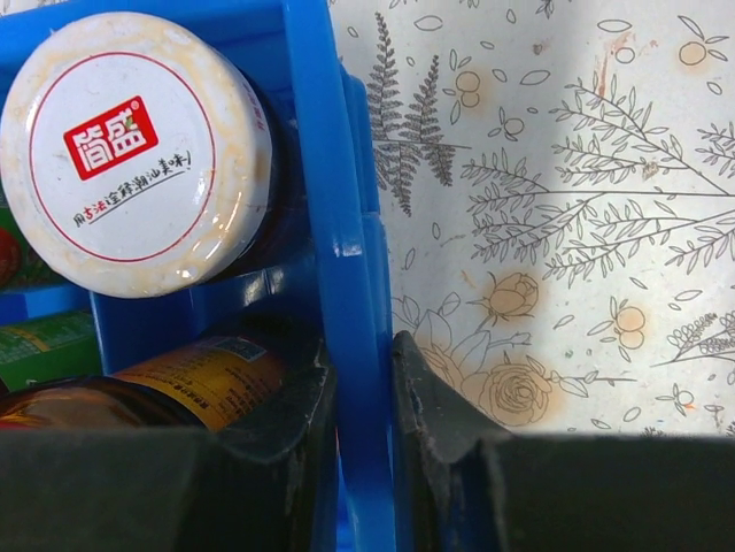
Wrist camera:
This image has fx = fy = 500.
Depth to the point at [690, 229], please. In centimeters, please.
roughly 18.1 cm
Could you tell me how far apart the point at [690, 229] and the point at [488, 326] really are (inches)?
roughly 3.2 in
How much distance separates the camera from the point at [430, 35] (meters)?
roughly 0.190 m
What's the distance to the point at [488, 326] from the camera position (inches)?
roughly 7.8 in
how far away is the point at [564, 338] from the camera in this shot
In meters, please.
roughly 0.193 m
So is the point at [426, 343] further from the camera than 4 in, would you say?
yep
